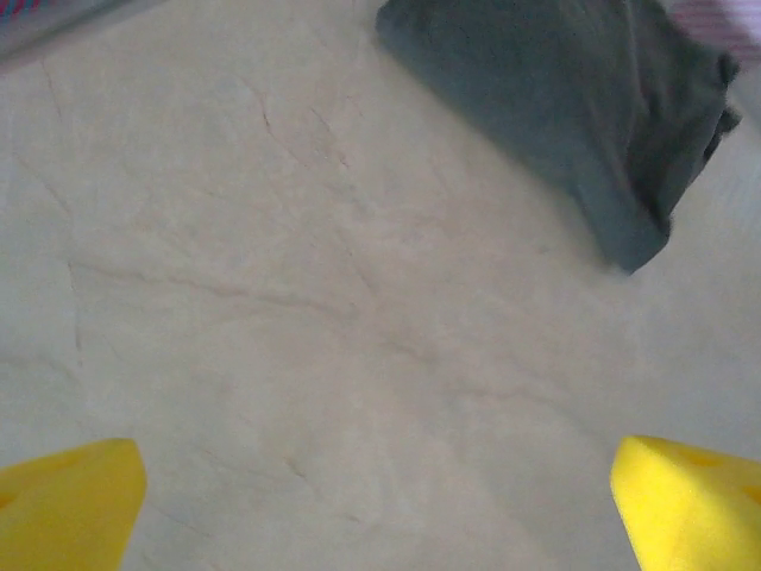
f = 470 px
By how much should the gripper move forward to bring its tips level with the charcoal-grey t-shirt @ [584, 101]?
229 mm.
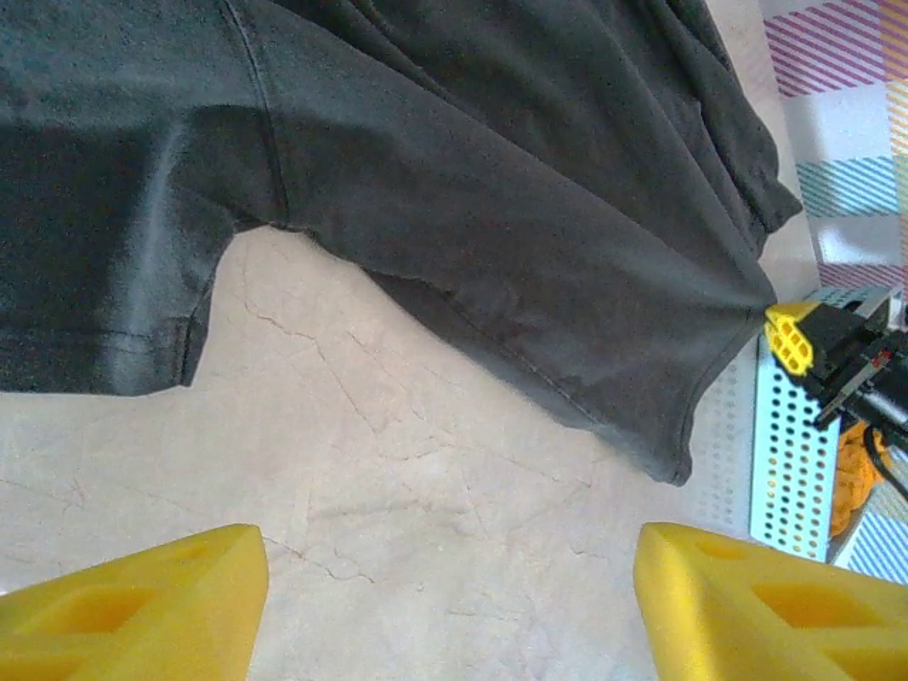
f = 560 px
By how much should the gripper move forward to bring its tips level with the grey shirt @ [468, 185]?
208 mm.
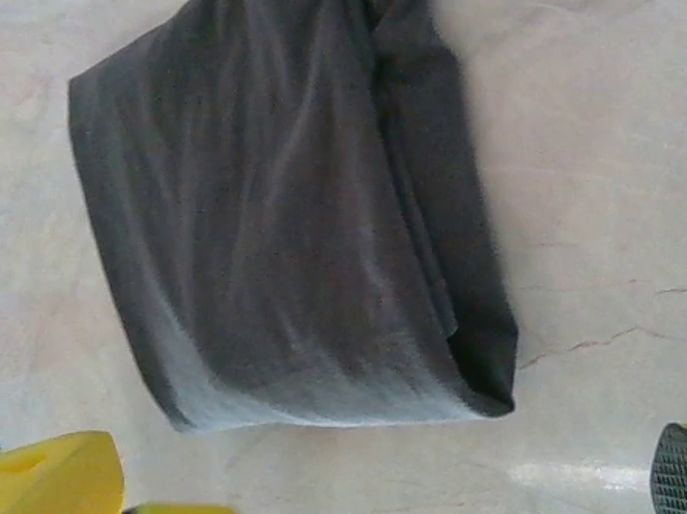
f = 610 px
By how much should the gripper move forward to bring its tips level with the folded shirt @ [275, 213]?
167 mm.
